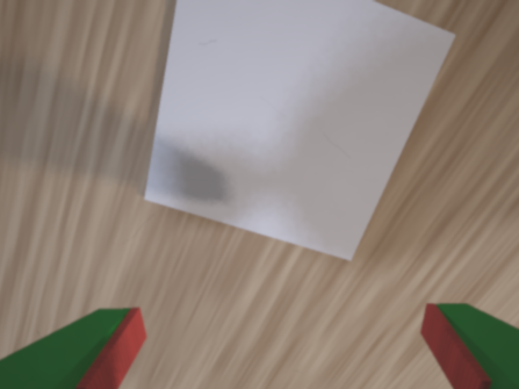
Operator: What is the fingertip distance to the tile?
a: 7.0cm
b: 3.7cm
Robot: a
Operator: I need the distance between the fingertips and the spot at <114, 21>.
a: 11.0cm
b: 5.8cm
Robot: a
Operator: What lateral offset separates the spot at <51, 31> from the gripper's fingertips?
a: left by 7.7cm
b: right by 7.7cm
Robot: a
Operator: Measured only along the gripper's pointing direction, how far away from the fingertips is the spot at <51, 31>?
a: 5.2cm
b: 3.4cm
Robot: a
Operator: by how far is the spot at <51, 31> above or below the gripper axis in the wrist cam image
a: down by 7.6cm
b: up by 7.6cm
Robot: b
